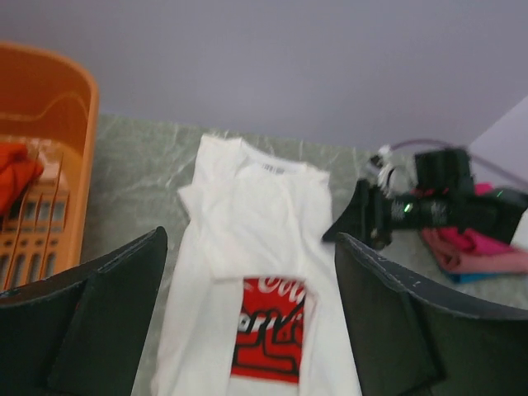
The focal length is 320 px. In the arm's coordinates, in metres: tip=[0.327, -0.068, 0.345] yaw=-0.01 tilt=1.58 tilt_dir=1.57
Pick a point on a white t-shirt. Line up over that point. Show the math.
White t-shirt: at (253, 323)
Going straight down, the gripper lands at: (160, 377)
Gap right in the image ≈ 0.112 m
Gap up in the image ≈ 0.077 m
Image right, in the arm's axes = (cos(yaw), sin(yaw)) = (cos(-0.01), sin(-0.01)) = (1.000, -0.010)
Image up, in the arm's axes = (-sin(yaw), cos(yaw)) = (0.010, 1.000)
Move = gap right × image right + gap up × image up = 0.112 × (1.000, -0.010) + 0.077 × (0.010, 1.000) = (0.113, 0.076) m
New position = tip + move = (0.327, -0.068) + (0.113, 0.076) = (0.440, 0.008) m
Length of the move = √(0.113² + 0.076²) = 0.136 m
Lined up before moving (within 0.02 m)? 0.136 ≥ 0.02, so no
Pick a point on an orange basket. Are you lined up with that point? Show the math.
Orange basket: at (48, 94)
Going straight down, the gripper lands at: (160, 377)
Gap right in the image ≈ -0.228 m
Gap up in the image ≈ 0.297 m
Image right, in the arm's axes = (cos(yaw), sin(yaw)) = (cos(-0.01), sin(-0.01)) = (1.000, -0.010)
Image up, in the arm's axes = (-sin(yaw), cos(yaw)) = (0.010, 1.000)
Move = gap right × image right + gap up × image up = -0.228 × (1.000, -0.010) + 0.297 × (0.010, 1.000) = (-0.225, 0.299) m
New position = tip + move = (0.327, -0.068) + (-0.225, 0.299) = (0.102, 0.231) m
Length of the move = √((-0.225)² + 0.299²) = 0.374 m
Lined up (within 0.02 m)? 0.374 ≥ 0.02, so no
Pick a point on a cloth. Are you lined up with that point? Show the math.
Cloth: at (19, 169)
Going straight down, the gripper lands at: (160, 377)
Gap right in the image ≈ -0.233 m
Gap up in the image ≈ 0.209 m
Image right, in the arm's axes = (cos(yaw), sin(yaw)) = (cos(-0.01), sin(-0.01)) = (1.000, -0.010)
Image up, in the arm's axes = (-sin(yaw), cos(yaw)) = (0.010, 1.000)
Move = gap right × image right + gap up × image up = -0.233 × (1.000, -0.010) + 0.209 × (0.010, 1.000) = (-0.231, 0.211) m
New position = tip + move = (0.327, -0.068) + (-0.231, 0.211) = (0.096, 0.143) m
Length of the move = √((-0.231)² + 0.211²) = 0.313 m
Lined up (within 0.02 m)? 0.313 ≥ 0.02, so no
